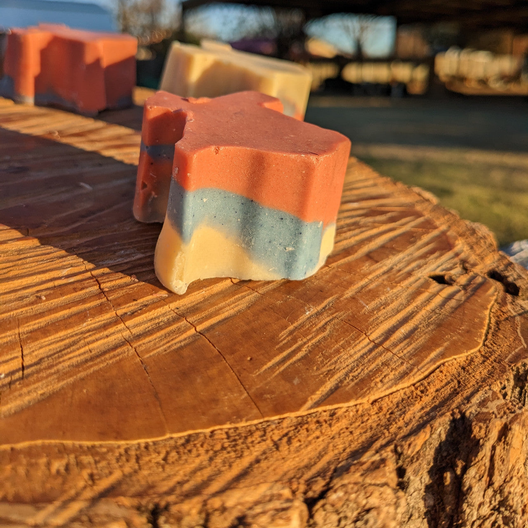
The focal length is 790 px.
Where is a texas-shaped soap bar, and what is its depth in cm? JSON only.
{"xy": [236, 188], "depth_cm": 24.7}
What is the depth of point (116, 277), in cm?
25.0
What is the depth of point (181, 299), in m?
0.243
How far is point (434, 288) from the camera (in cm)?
25.6
